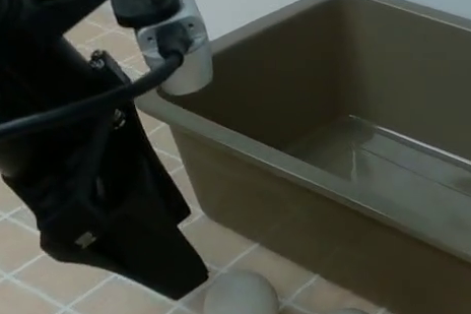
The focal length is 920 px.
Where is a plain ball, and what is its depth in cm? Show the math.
Position in the image: (240, 310)
Edges: (204, 307), (278, 307)
Size in the image = 278 - 204 = 74 px
Real size ≈ 3.9 cm
Depth = focal length × real size / size in the image = 920 × 3.9 / 74 = 48.5 cm
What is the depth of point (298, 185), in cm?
47.6
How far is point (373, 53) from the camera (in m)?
0.668
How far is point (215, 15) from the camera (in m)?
0.778
